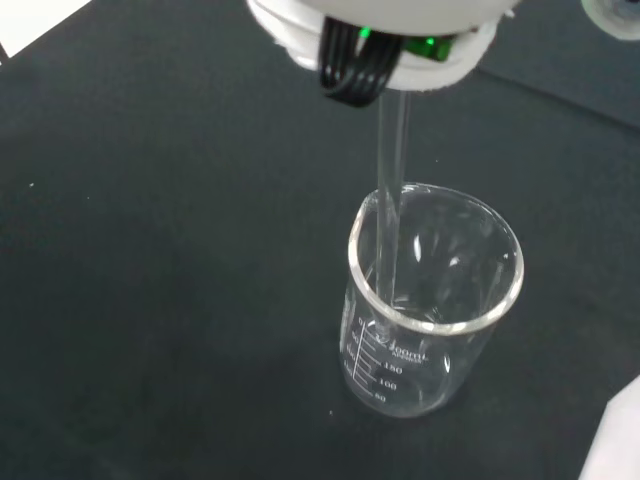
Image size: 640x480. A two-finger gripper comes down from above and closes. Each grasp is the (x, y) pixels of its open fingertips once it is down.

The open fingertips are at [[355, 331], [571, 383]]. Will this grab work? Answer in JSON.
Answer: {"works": false, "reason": "finger_hits_object"}

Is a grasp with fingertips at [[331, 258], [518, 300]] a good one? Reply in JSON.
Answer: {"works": true}

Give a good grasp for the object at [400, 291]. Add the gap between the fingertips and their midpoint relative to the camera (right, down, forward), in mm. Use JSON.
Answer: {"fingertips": [[323, 254], [526, 327]], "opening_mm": 90, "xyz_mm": [42, 21, 260]}

